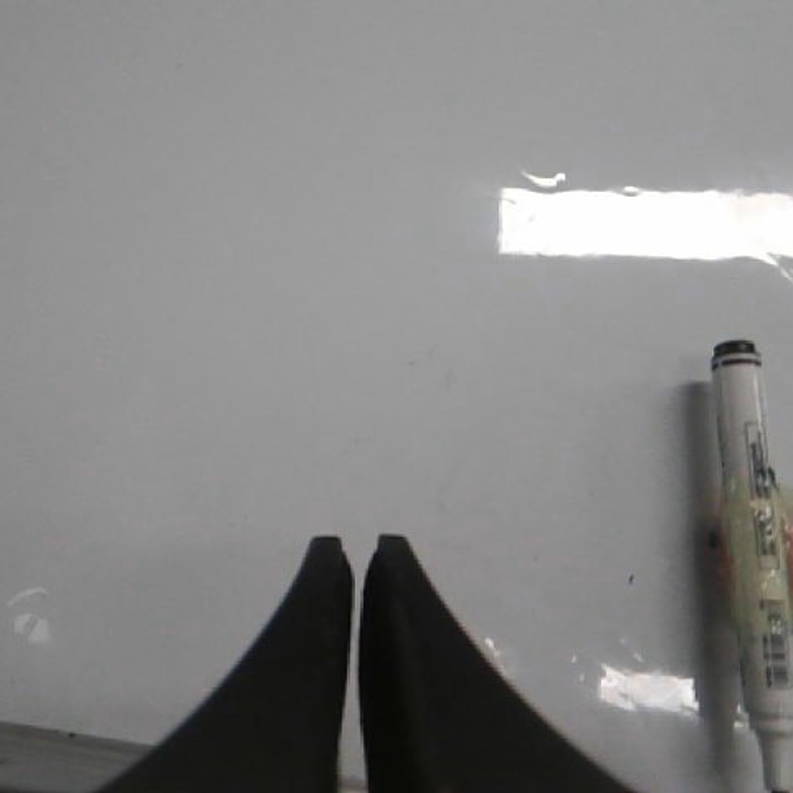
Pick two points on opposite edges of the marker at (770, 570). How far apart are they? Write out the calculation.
Real size ≈ 11.9 cm
Edge pixels: (740, 341), (792, 736)
Apparent size = √((792 - 740)² + (736 - 341)²) = 398 px
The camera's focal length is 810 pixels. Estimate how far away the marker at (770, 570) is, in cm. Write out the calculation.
Depth = focal length · real size / apparent size = 810 · 11.9 / 398 = 24.2 cm
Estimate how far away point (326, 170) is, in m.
0.316
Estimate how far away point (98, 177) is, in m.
0.319
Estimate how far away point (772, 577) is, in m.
0.245
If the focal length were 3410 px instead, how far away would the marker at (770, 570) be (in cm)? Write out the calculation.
Depth = focal length · real size / apparent size = 3410 · 11.9 / 398 = 102.0 cm
